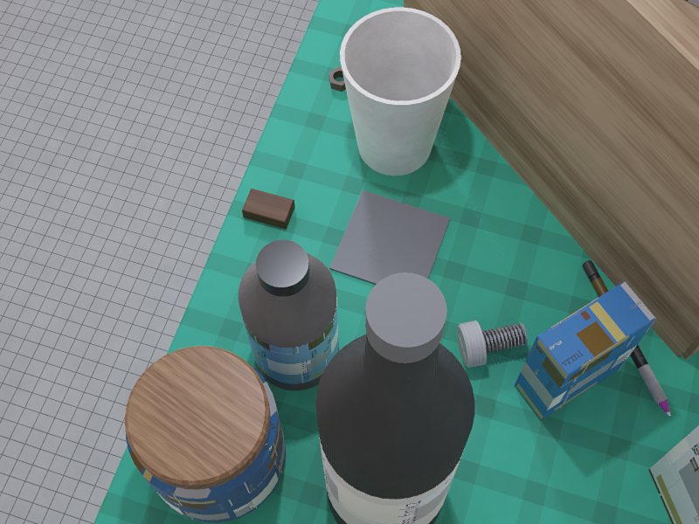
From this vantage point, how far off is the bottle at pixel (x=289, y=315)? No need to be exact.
22 inches
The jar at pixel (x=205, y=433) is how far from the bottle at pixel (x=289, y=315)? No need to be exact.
3 inches
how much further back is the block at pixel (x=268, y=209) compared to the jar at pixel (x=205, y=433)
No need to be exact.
6 inches
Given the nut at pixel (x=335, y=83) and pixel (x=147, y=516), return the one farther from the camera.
The nut at pixel (x=335, y=83)
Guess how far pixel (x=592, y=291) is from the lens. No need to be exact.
27 inches
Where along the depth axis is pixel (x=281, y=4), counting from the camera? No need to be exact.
78 inches
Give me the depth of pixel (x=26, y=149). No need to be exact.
72 inches
